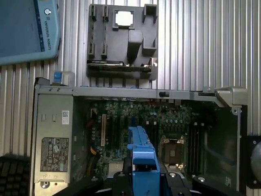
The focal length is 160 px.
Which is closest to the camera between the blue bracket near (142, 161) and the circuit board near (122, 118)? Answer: The blue bracket is nearer the lens.
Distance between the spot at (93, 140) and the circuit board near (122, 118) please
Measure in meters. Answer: Just about 0.100 meters.
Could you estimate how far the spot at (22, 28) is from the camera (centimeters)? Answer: Estimated at 43.6 centimeters.
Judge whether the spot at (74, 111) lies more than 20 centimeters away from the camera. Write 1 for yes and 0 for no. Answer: 1
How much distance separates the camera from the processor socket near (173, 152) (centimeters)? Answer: About 45.7 centimeters.
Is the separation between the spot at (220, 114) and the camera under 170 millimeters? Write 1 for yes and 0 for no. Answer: 0
